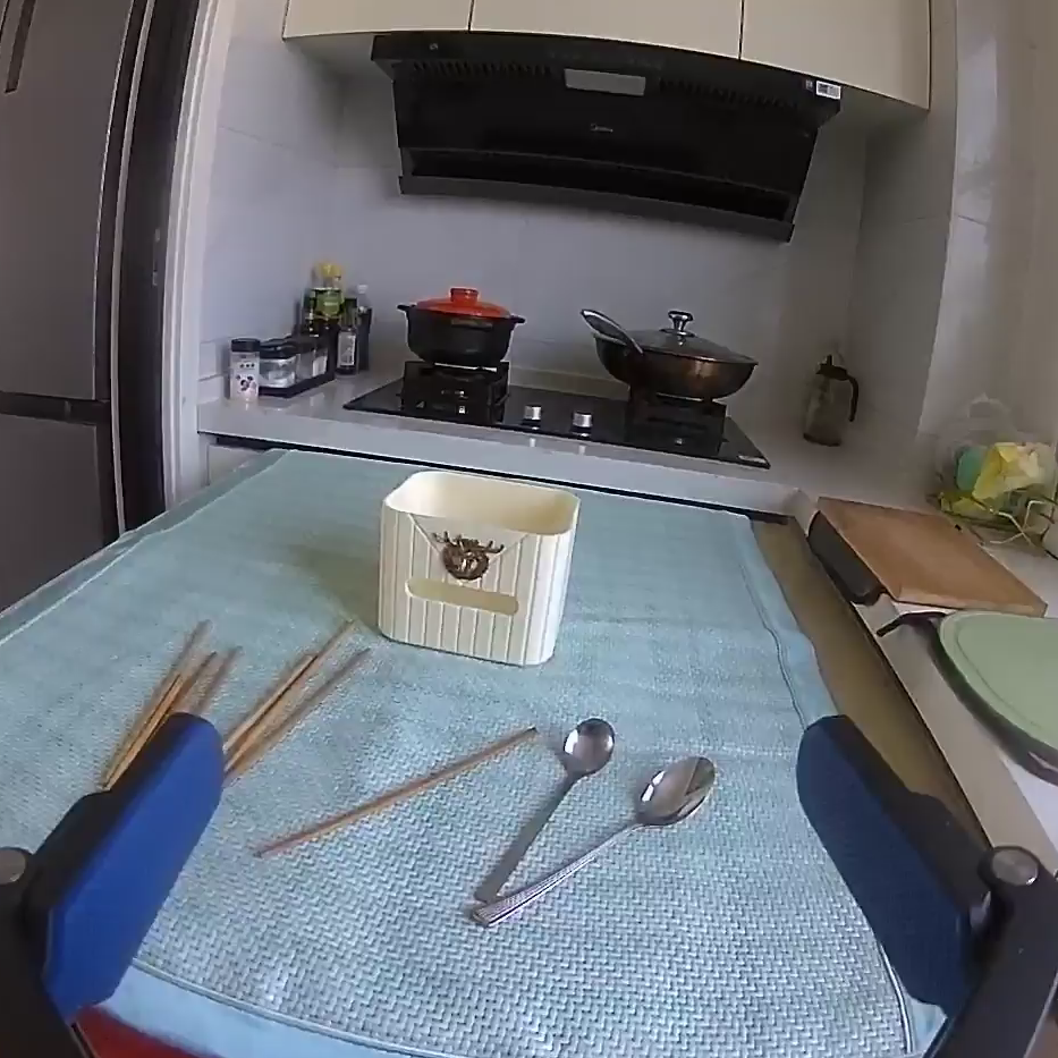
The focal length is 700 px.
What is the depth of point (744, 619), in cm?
73.0
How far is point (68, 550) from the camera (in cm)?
122.5
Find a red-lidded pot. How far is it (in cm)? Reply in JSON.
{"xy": [446, 331], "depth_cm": 129.9}
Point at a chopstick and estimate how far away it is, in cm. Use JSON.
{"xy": [458, 767], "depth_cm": 46.8}
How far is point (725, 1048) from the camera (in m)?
0.259
